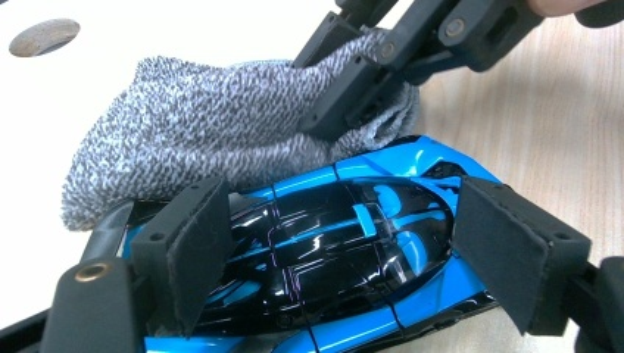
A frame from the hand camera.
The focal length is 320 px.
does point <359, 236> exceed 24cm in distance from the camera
Nope.
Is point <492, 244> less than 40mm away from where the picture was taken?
Nope.
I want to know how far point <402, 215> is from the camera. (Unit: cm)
Approximately 10.9cm.
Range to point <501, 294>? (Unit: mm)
Approximately 71mm.
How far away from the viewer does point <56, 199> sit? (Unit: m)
Approximately 0.153m.
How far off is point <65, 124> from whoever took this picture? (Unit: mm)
Approximately 181mm.
